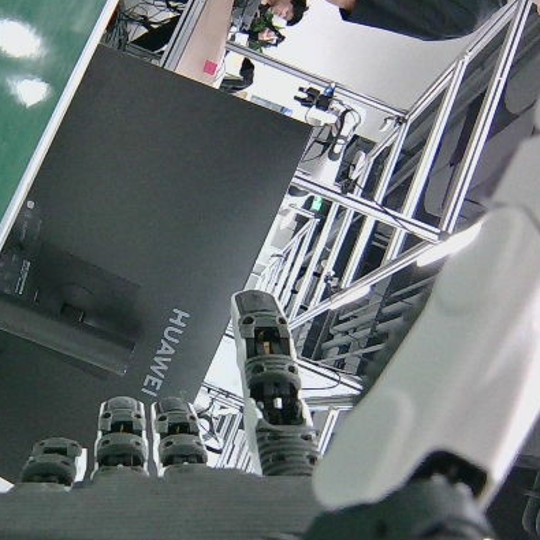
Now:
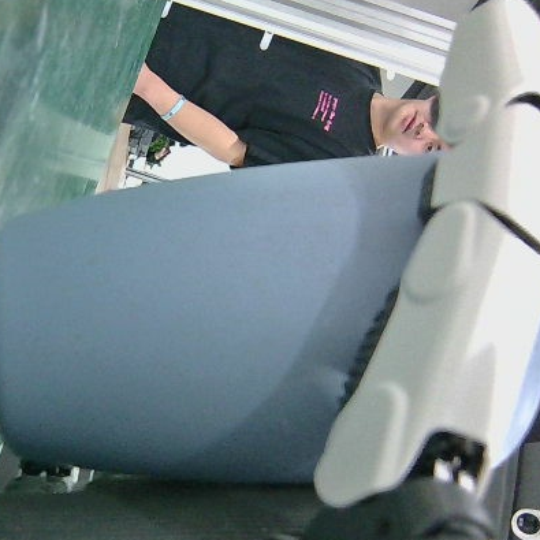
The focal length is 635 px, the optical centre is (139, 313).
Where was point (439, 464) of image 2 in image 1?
on the gripper
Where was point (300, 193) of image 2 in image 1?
out of view
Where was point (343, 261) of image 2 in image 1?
out of view
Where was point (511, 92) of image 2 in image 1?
out of view
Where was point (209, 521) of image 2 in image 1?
on the gripper
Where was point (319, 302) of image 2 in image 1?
out of view
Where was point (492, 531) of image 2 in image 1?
on the gripper
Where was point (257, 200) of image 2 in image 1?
out of view
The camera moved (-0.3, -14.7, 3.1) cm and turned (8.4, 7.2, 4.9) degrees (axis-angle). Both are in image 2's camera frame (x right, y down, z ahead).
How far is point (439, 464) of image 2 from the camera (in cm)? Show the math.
Match in image 1: it moves with the camera, so can't triangulate
Depth ≈ 7.3 cm
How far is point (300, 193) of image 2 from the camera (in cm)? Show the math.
Match in image 1: out of view, so can't triangulate
Depth ≈ 10.8 cm
